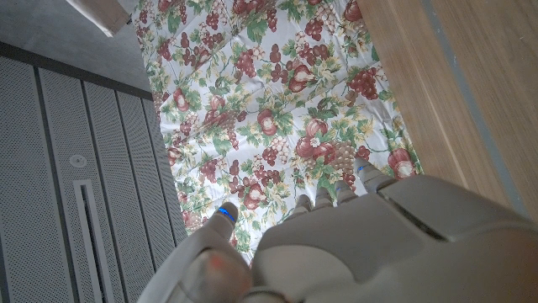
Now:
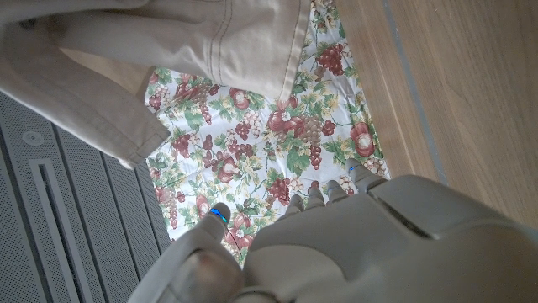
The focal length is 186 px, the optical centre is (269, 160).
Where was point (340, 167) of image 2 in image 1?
hidden
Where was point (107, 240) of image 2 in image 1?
[134, 259]
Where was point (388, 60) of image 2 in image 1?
[440, 86]
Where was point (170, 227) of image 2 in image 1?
hidden
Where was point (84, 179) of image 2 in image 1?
[117, 199]
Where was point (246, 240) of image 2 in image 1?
hidden
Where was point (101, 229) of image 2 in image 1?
[129, 248]
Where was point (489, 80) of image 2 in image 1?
out of view
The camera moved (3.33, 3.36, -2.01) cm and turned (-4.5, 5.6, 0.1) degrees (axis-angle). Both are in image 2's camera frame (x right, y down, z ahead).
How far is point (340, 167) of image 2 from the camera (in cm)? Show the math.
In image 1: hidden, so can't triangulate
Depth ≈ 58.4 cm
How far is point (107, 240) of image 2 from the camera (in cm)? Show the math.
In image 1: (134, 259)
Lens distortion: small, but non-square pixels can throw off triangulation
Depth ≈ 112.5 cm
